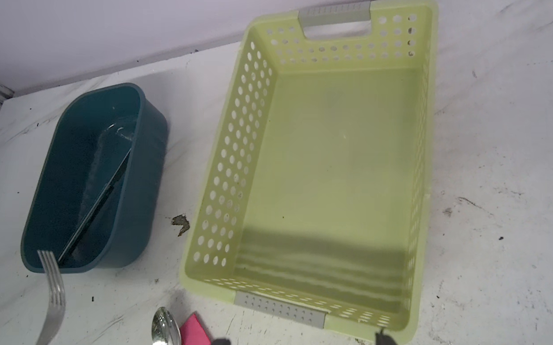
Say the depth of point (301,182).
35.8 centimetres from the camera.
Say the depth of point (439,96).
33.1 centimetres from the camera.
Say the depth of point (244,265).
34.9 centimetres from the camera.
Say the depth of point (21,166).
59.6 centimetres from the camera.
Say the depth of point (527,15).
32.3 centimetres from the camera.
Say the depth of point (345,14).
31.8 centimetres from the camera.
